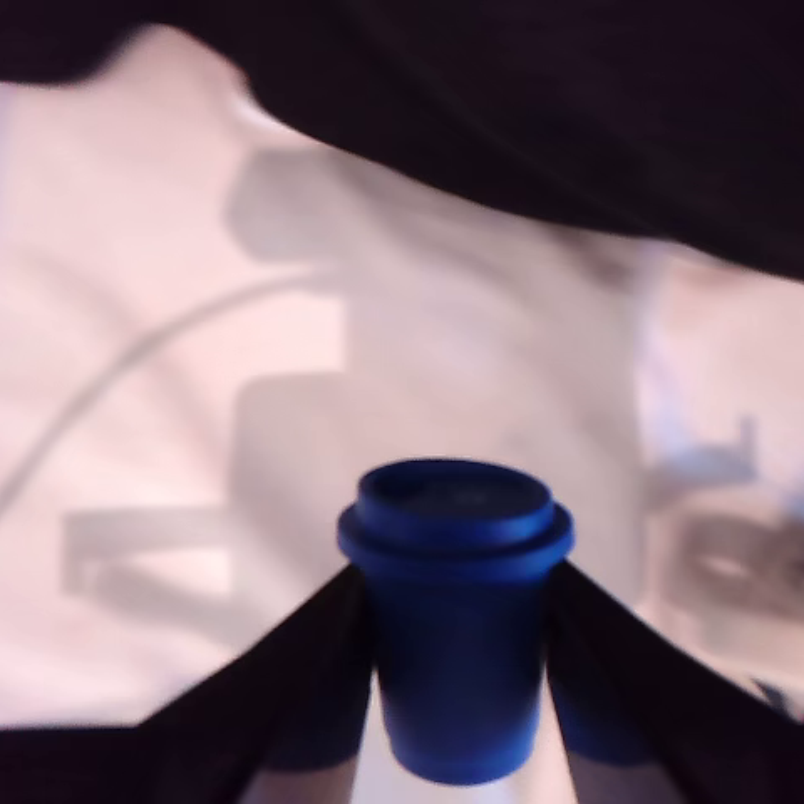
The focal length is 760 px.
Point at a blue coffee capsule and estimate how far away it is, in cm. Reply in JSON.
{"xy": [454, 612], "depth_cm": 10.3}
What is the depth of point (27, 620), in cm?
17.5
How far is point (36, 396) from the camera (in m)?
0.18
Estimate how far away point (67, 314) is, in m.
0.18
